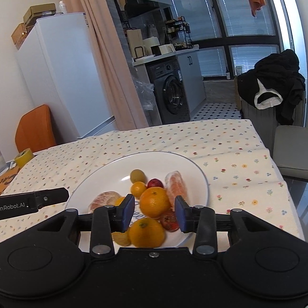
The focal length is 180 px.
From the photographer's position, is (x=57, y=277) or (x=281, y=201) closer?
(x=57, y=277)

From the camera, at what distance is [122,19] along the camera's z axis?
1.267 m

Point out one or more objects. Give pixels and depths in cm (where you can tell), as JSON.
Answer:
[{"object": "grey chair", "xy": [305, 147], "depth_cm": 64.1}, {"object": "peeled pink citrus segment", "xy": [103, 204]}, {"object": "white plate", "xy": [106, 173], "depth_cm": 30.2}, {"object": "green-yellow fruit", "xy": [138, 175], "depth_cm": 28.1}, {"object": "yellow tape roll", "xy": [23, 156], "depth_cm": 52.1}]

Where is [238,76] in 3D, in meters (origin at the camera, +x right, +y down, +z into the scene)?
(0.529, -0.483, 0.941)

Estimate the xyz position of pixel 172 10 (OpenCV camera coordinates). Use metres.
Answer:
(0.291, -2.305, 2.111)

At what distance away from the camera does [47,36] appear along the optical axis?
0.738 metres

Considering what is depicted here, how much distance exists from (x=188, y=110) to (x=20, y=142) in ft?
6.147

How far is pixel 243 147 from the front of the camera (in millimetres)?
308

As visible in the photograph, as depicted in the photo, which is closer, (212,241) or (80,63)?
(212,241)

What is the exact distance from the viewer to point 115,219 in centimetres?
9.2

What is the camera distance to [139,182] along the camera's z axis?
267 mm

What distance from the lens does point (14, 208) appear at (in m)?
0.115

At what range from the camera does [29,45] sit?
809 millimetres

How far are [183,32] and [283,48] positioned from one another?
4.883ft

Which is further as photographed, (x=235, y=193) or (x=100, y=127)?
(x=100, y=127)

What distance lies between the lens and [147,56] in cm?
152.5

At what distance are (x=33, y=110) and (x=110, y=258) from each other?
142.0 centimetres

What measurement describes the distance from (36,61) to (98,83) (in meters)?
0.496
